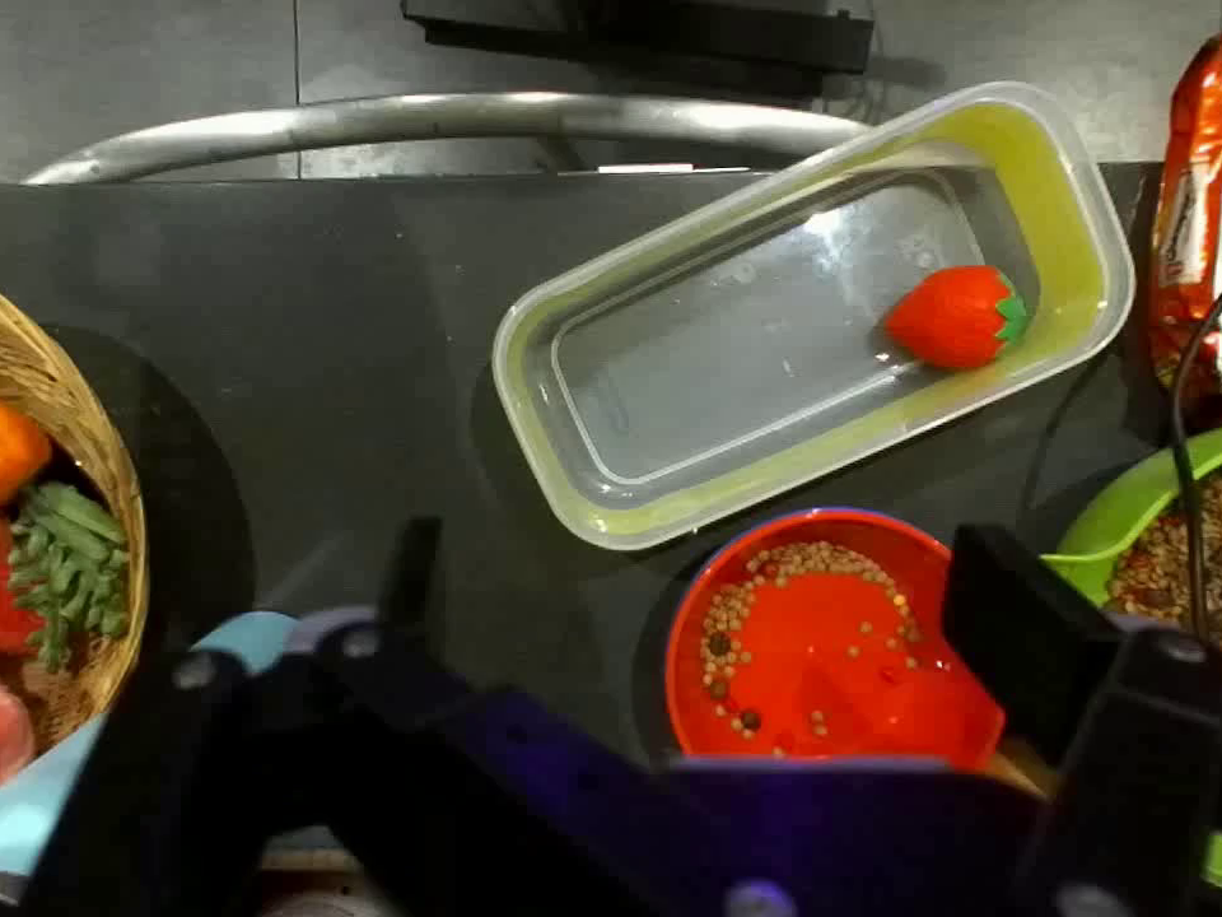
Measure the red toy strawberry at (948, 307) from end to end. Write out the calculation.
Actual span ≈ 4.2 cm
Endpoints: (923, 280), (995, 356)
Apparent span = √((995 - 923)² + (356 - 280)²) = 105 px
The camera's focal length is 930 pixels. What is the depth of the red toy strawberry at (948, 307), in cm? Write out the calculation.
Depth = focal length · actual span / apparent span = 930 · 4.2 / 105 = 37.2 cm
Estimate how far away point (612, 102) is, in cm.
49.4
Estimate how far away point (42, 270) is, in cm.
43.6
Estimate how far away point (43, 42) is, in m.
1.259
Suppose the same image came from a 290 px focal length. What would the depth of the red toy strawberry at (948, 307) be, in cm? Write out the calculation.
Depth = focal length · actual span / apparent span = 290 · 4.2 / 105 = 11.6 cm
